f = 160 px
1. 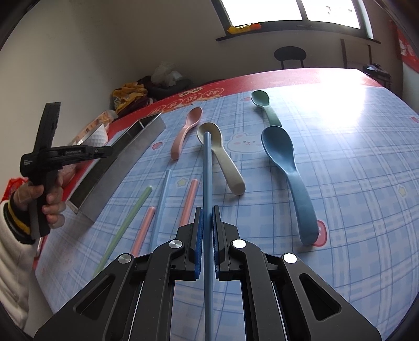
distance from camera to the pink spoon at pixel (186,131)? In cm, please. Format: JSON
{"value_cm": 27.5}
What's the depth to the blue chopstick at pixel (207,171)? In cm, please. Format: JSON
{"value_cm": 14.2}
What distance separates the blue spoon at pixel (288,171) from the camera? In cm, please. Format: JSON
{"value_cm": 14.2}
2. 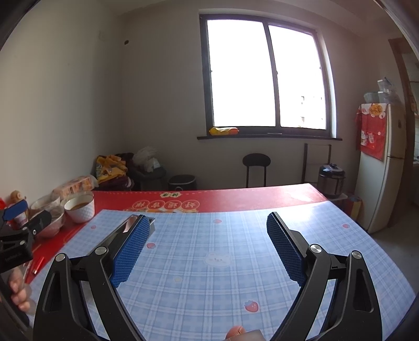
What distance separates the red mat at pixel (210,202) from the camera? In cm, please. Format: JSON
{"value_cm": 64.9}
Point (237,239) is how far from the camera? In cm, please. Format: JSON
{"value_cm": 41.5}
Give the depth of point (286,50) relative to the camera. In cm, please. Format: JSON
{"value_cm": 121.6}
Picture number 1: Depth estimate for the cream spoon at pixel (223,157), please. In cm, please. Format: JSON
{"value_cm": 18.5}
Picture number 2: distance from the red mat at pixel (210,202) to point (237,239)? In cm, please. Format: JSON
{"value_cm": 25.3}
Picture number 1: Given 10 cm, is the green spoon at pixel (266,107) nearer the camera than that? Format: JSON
{"value": false}
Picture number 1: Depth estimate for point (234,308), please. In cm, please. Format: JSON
{"value_cm": 9.0}
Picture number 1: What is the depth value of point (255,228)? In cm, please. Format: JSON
{"value_cm": 13.4}
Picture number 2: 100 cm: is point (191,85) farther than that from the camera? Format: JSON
{"value": true}
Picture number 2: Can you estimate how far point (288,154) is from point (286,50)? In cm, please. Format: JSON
{"value_cm": 117.6}
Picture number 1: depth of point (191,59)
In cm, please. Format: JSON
{"value_cm": 105.5}
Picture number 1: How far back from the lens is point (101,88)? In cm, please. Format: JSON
{"value_cm": 84.9}
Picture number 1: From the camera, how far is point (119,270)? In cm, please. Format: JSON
{"value_cm": 5.5}
